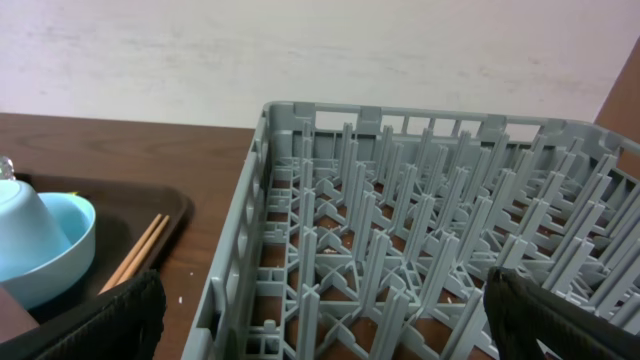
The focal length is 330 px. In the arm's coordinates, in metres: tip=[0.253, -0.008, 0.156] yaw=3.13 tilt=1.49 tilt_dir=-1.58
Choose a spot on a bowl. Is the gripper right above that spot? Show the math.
Bowl: pixel (43, 283)
Spot straight below the gripper: below the picture
Offset right in the picture: about -0.210 m
Offset up in the picture: about 0.113 m
Picture right, in the arm's axes = (cos(yaw), sin(yaw)) = (cos(3.13), sin(3.13)) = (-1.000, 0.012)
Picture up, in the arm's axes = (-sin(yaw), cos(yaw)) = (-0.012, -1.000)
Move = offset right * picture right + offset up * picture up = -0.210 * (-1.000, 0.012) + 0.113 * (-0.012, -1.000) = (0.209, -0.116) m
Goal = tip + move = (0.253, -0.008) + (0.209, -0.116) = (0.462, -0.124) m
Distance to move = sqrt(0.209^2 + (-0.116)^2) = 0.239 m
Lined up (within 0.02 m)? 0.239 >= 0.02, so no
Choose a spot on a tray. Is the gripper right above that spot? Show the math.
Tray: pixel (130, 203)
Spot straight below the gripper: below the picture
Offset right in the picture: about -0.219 m
Offset up in the picture: about 0.254 m
Picture right, in the arm's axes = (cos(yaw), sin(yaw)) = (cos(3.13), sin(3.13)) = (-1.000, 0.012)
Picture up, in the arm's axes = (-sin(yaw), cos(yaw)) = (-0.012, -1.000)
Move = offset right * picture right + offset up * picture up = -0.219 * (-1.000, 0.012) + 0.254 * (-0.012, -1.000) = (0.216, -0.257) m
Goal = tip + move = (0.253, -0.008) + (0.216, -0.257) = (0.469, -0.265) m
Distance to move = sqrt(0.216^2 + (-0.257)^2) = 0.336 m
Lined up (within 0.02 m)? 0.336 >= 0.02, so no
